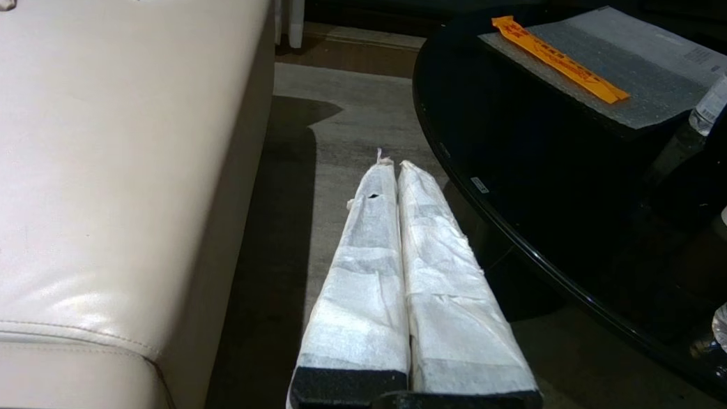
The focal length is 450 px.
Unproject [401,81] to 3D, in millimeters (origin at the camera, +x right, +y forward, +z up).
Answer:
(129, 1542, 420)

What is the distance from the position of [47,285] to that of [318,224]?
68.9 centimetres

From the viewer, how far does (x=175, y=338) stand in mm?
361

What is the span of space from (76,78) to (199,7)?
0.812 feet

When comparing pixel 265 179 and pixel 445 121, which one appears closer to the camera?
pixel 445 121

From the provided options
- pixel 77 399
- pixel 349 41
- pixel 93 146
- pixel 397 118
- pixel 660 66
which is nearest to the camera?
pixel 77 399

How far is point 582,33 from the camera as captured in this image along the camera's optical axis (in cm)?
88.7

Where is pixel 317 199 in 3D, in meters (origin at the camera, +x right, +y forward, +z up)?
(-0.111, 1.071, 0.010)

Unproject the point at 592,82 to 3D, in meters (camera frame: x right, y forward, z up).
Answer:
(0.358, 0.709, 0.190)

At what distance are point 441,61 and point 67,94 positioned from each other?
51.5cm

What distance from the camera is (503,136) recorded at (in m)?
0.585

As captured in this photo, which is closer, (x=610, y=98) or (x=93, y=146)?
(x=93, y=146)

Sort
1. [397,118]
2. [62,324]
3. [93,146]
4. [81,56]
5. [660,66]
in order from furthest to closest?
[397,118] > [660,66] > [81,56] > [93,146] > [62,324]

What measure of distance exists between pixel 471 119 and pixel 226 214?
340 mm

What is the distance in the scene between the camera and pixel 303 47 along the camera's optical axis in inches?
64.27

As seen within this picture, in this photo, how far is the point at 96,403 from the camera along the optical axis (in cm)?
29.6

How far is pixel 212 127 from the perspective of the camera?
0.510 m

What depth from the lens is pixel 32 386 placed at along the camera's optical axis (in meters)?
0.294

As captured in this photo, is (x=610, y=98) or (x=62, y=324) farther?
(x=610, y=98)

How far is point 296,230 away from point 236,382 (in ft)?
1.148

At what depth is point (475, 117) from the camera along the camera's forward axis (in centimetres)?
60.9

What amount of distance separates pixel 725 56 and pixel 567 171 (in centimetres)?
66.7

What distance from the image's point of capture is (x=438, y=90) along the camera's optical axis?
64.5 centimetres
